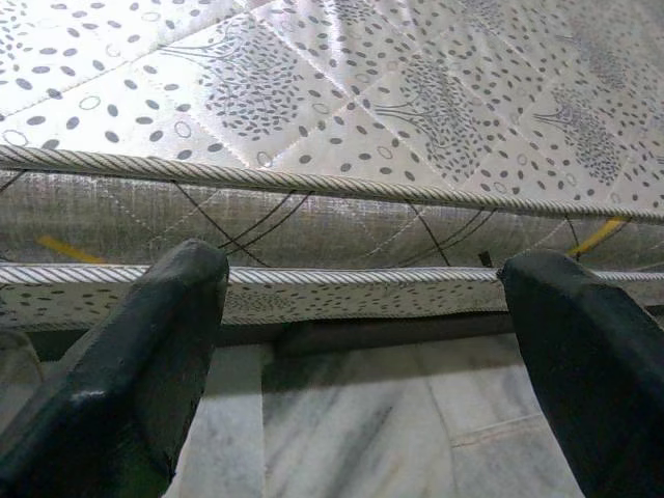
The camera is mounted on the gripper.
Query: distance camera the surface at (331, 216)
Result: approx. 278 mm
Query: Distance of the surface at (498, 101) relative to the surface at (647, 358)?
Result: approx. 364 mm
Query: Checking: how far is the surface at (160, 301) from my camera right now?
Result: approx. 68 mm
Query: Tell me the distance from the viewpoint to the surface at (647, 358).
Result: approx. 60 mm
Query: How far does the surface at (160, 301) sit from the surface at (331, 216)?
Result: approx. 213 mm
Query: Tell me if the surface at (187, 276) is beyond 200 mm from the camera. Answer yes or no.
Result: no
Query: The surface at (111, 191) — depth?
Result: approx. 230 mm
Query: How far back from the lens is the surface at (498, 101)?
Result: approx. 377 mm
